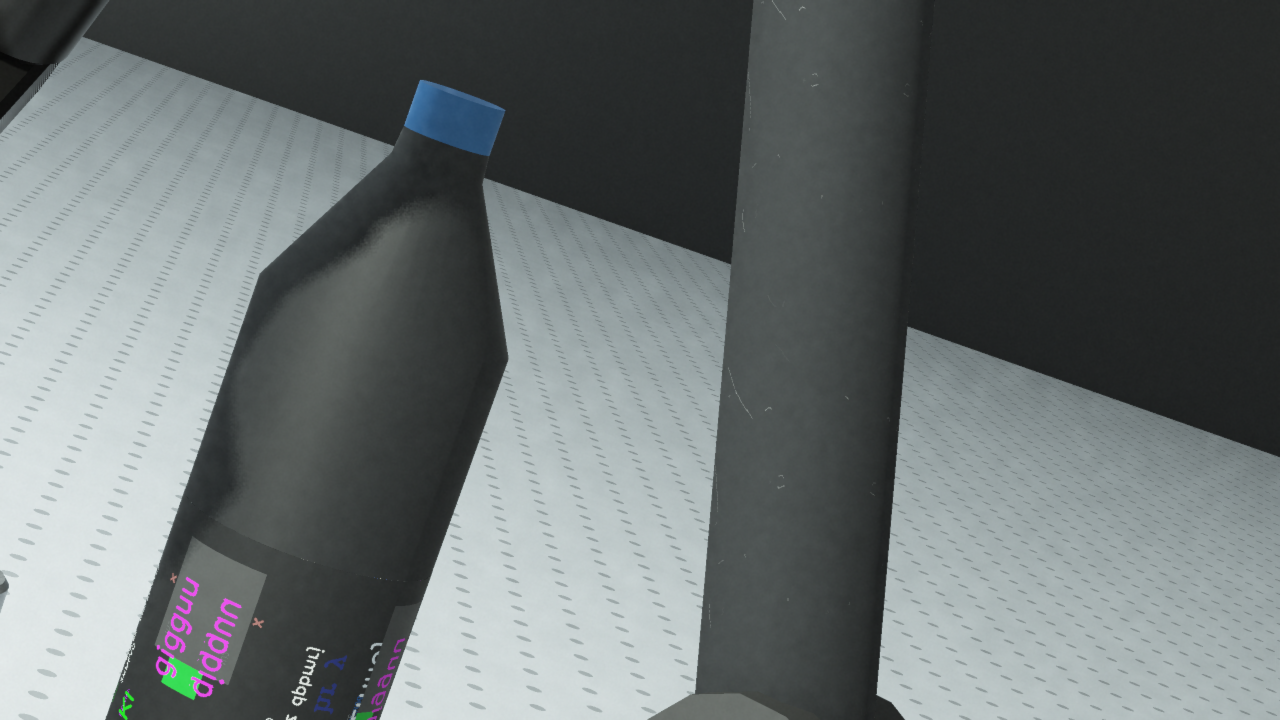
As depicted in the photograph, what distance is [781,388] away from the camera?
2.302 feet

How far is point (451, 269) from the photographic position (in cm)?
94.3

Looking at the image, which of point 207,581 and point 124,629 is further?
point 124,629

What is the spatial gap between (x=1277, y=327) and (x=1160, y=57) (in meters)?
0.462

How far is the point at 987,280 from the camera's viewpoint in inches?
174.48

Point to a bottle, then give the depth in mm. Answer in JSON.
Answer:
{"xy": [334, 447], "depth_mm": 932}

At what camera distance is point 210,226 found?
9.118 feet

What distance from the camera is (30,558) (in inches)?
55.78

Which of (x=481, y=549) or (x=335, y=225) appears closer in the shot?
(x=335, y=225)

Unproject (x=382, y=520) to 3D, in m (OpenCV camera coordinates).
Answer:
(-0.084, 0.052, 0.942)

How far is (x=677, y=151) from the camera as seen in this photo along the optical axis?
4355mm

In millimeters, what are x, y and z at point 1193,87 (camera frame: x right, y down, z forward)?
(843, -415, 4411)

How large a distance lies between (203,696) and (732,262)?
31.0 cm

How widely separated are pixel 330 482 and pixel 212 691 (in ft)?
0.262

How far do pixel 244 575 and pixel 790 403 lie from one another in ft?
0.972

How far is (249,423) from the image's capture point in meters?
0.942

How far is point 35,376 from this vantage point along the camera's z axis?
1.832 m
